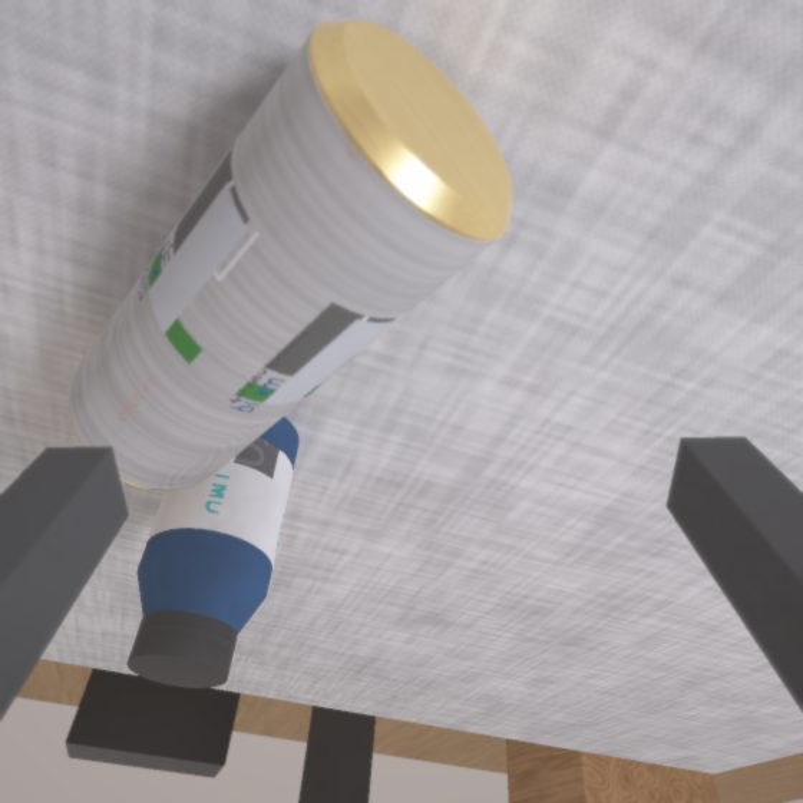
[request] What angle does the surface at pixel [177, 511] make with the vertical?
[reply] 0 deg
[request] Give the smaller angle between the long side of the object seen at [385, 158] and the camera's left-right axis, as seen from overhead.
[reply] 49 deg
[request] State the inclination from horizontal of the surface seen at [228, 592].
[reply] 65 deg
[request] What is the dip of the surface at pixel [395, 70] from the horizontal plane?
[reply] 90 deg
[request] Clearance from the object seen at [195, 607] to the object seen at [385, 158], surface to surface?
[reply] 0.004 meters
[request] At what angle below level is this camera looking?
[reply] 41 deg
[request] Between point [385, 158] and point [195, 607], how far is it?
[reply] 0.145 meters
